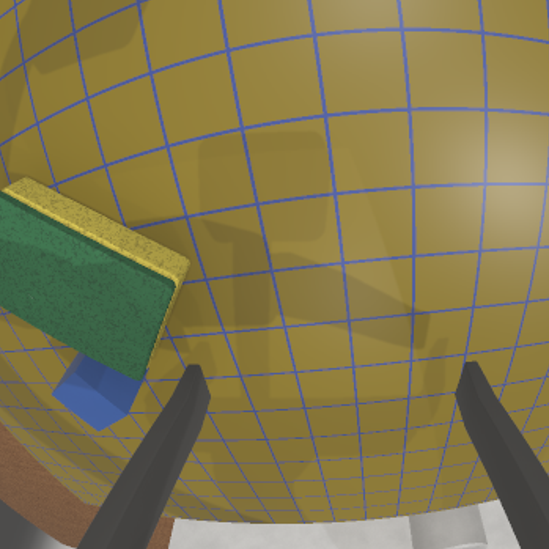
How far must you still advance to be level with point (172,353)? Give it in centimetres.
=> about 2.4 cm
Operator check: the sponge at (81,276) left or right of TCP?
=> left
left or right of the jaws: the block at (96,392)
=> left
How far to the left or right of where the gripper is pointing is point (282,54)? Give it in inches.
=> 0.7 in to the left
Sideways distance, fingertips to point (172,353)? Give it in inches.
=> 3.1 in to the left
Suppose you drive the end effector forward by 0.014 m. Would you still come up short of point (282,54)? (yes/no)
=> yes
